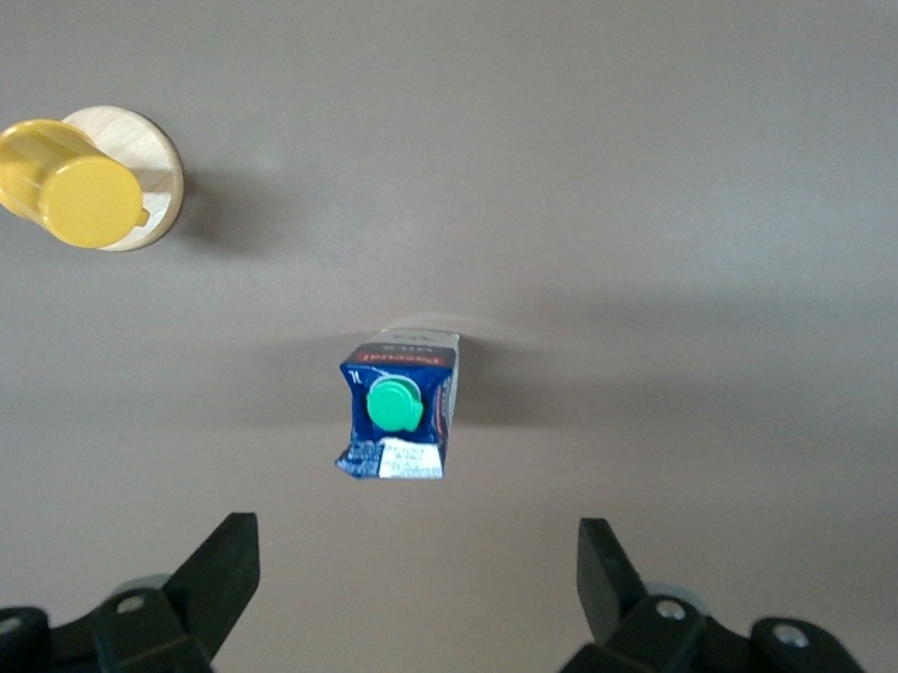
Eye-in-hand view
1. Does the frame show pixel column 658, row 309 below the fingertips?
No.
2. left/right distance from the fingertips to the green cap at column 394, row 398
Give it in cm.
About 2.6 cm left, I think.
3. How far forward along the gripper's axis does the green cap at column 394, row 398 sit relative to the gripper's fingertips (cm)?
16.9 cm in the pointing direction.
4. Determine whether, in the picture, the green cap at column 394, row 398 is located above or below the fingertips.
In the picture, the green cap at column 394, row 398 is above the fingertips.
